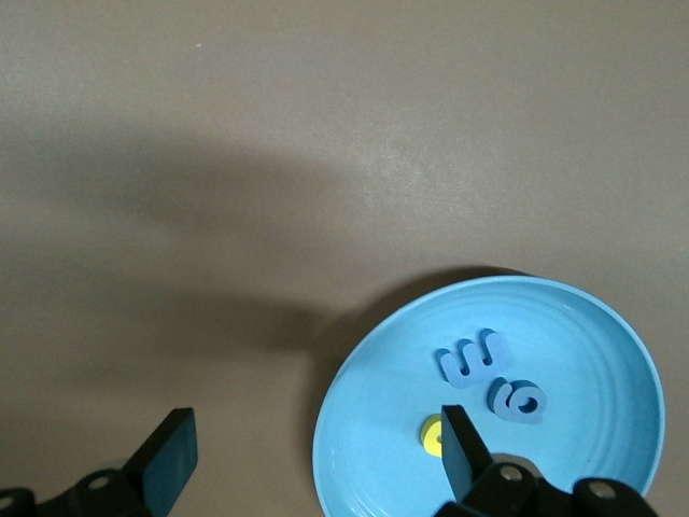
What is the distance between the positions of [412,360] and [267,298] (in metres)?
0.087

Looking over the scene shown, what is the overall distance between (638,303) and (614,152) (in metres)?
0.091

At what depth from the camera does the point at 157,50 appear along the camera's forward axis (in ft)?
0.651

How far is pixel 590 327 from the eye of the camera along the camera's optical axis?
9.10 inches

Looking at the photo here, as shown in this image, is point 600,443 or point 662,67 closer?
point 662,67

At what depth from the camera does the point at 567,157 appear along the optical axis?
0.226 metres

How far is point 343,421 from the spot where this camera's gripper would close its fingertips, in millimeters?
72

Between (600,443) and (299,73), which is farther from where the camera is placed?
(600,443)

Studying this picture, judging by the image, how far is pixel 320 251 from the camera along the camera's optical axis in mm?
224

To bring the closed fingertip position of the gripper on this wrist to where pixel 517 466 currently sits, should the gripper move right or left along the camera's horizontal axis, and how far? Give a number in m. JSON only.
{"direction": "right", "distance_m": 0.054}

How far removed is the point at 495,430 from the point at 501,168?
0.502 ft

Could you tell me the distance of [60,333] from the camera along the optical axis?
22.0 centimetres

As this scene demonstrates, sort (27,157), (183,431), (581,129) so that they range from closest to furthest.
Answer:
(183,431) < (27,157) < (581,129)

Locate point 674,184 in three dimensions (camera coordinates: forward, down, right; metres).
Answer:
(0.234, -0.043, 0.186)

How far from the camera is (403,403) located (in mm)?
238

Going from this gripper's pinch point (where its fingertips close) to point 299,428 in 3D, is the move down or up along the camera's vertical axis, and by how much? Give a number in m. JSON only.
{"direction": "down", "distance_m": 0.038}

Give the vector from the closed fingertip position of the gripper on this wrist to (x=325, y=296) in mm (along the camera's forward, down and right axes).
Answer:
(65, -40, -1)

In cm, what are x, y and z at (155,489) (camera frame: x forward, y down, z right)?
(11.6, 6.5, -5.4)

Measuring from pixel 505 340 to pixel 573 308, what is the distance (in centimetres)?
4.0

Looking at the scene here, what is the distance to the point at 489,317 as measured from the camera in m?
0.231

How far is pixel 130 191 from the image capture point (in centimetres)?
20.9

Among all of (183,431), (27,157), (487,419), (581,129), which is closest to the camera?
(183,431)

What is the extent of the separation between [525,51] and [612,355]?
174 millimetres

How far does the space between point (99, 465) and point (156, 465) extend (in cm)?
15.9

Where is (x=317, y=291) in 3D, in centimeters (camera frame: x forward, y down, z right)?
(22.7, 1.7, -1.6)

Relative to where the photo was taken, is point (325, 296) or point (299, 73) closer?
point (299, 73)

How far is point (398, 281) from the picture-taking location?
23.0 centimetres
